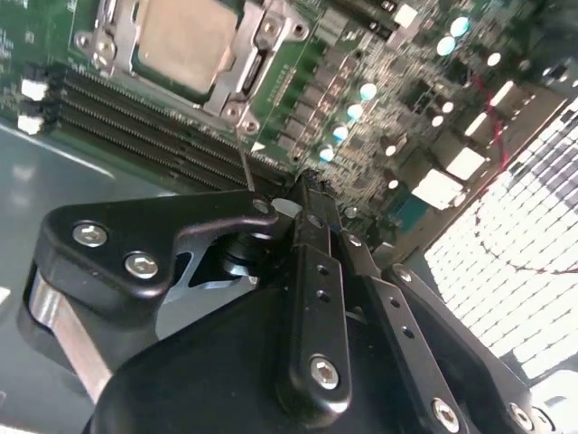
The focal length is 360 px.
Along the viewing direction, how far away is the point at <458, 46>, in millimeters? Just the number. -> 177
From the camera, how far is the point at <241, 53>, in millimeters? Just the number. -> 175
please estimate depth for the point at <423, 171>
(in millimeters) Just the number. -> 191
Please determine how far apart the point at <336, 225> and the point at <241, 53> are. (in millimeters) Just the number. -> 103
how far behind the point at <250, 372>, depth-wise, is the point at <336, 225>, in millimeters? Just the number. -> 66
Between the point at <370, 344> and the point at <250, 372>, what's the distance, in millimeters? Just the number. -> 32
Is the point at <370, 344> farther from the camera than the point at <300, 407>? -> yep
In the actual world, the point at <300, 407> is how far from the point at <458, 46>, in millimeters? Just the number. -> 185
